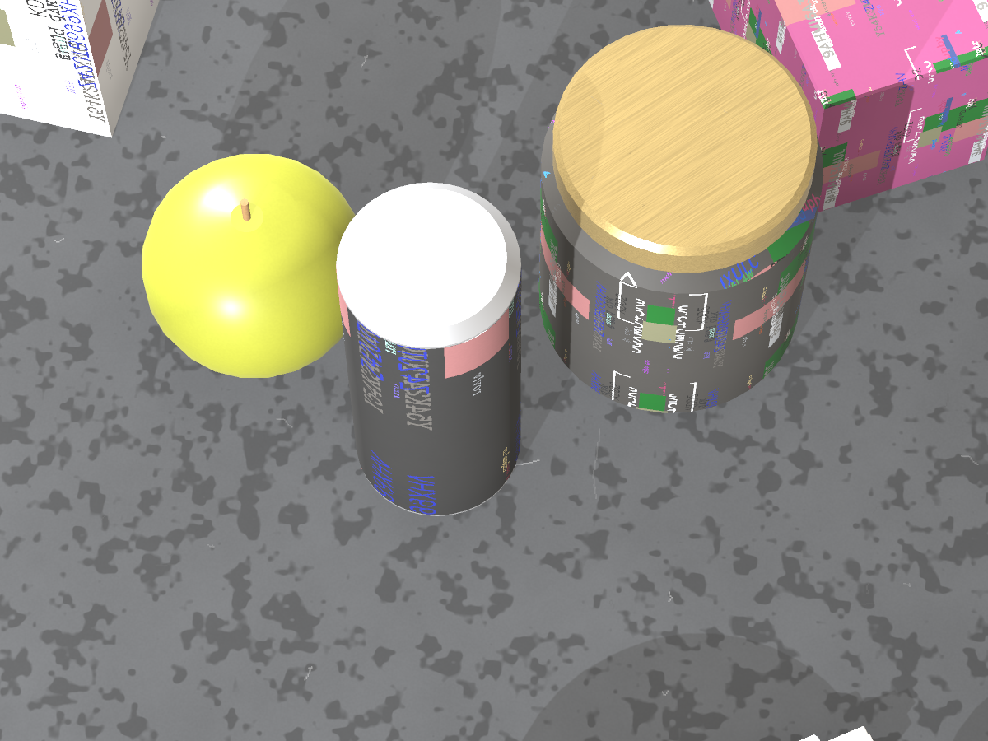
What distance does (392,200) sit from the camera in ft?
2.951

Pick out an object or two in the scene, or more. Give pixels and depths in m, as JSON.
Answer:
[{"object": "jar", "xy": [677, 217], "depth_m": 0.920}]

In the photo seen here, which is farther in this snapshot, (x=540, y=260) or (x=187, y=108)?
(x=187, y=108)

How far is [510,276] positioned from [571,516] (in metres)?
0.135

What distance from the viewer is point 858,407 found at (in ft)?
3.340

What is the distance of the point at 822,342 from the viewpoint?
40.47 inches

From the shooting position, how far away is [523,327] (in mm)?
1031

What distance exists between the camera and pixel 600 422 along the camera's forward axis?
3.334 feet

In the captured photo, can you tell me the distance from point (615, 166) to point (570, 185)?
15 millimetres

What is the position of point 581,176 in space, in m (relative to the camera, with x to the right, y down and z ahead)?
(0.026, -0.057, 0.926)

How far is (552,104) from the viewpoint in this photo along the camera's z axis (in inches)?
41.98

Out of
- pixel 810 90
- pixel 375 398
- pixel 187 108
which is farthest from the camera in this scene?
pixel 187 108

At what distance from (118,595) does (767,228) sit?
24.1cm

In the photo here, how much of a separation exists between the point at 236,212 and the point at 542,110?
13.9 centimetres

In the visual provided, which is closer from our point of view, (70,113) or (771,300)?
(771,300)

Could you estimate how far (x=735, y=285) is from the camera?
3.062ft

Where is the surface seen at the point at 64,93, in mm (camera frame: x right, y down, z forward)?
(-143, -92, 1040)

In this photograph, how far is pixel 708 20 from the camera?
1080 mm
